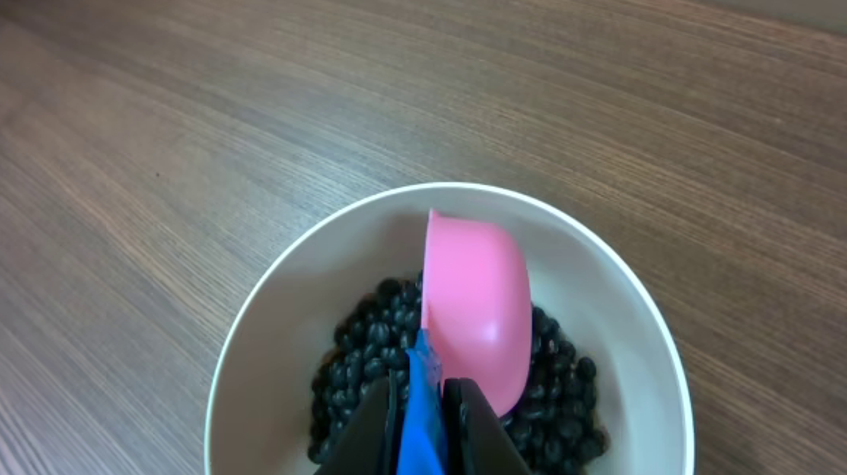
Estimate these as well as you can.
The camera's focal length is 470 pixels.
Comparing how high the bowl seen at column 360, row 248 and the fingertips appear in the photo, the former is higher.
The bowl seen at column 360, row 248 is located 12.9 centimetres from the end effector's fingertips.
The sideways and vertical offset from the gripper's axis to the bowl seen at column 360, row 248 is 3.2 centimetres left and 2.8 centimetres down.
